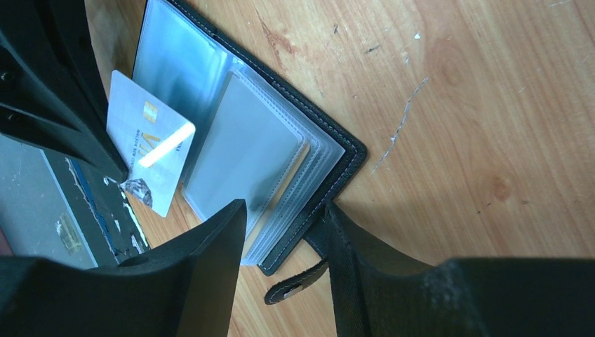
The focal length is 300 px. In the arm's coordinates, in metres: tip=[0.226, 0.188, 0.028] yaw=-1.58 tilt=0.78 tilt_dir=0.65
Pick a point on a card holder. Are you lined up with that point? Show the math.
Card holder: pixel (189, 57)
Where the gripper would land if it went straight down: (282, 206)
Error right in the image ≈ -0.065 m
Error up in the image ≈ 0.072 m
Image right, in the arm's axes = (cos(yaw), sin(yaw)) = (cos(-1.58), sin(-1.58)) = (-0.009, -1.000)
Image up, in the arm's axes = (-sin(yaw), cos(yaw)) = (1.000, -0.009)
Move = error right × image right + error up × image up = -0.065 × (-0.009, -1.000) + 0.072 × (1.000, -0.009) = (0.073, 0.064) m
Target = tip + move = (0.226, 0.188) + (0.073, 0.064) = (0.299, 0.252) m
Length of the move = √(0.073² + 0.064²) = 0.097 m
Lined up (within 0.02 m)? 0.097 ≥ 0.02, so no
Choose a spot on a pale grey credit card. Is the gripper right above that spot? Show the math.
Pale grey credit card: pixel (149, 130)
Where the gripper would land if it went straight down: (282, 206)
Error right in the image ≈ -0.079 m
Error up in the image ≈ 0.033 m
Image right, in the arm's axes = (cos(yaw), sin(yaw)) = (cos(-1.58), sin(-1.58)) = (-0.009, -1.000)
Image up, in the arm's axes = (-sin(yaw), cos(yaw)) = (1.000, -0.009)
Move = error right × image right + error up × image up = -0.079 × (-0.009, -1.000) + 0.033 × (1.000, -0.009) = (0.034, 0.079) m
Target = tip + move = (0.226, 0.188) + (0.034, 0.079) = (0.260, 0.267) m
Length of the move = √(0.034² + 0.079²) = 0.086 m
Lined up (within 0.02 m)? 0.086 ≥ 0.02, so no
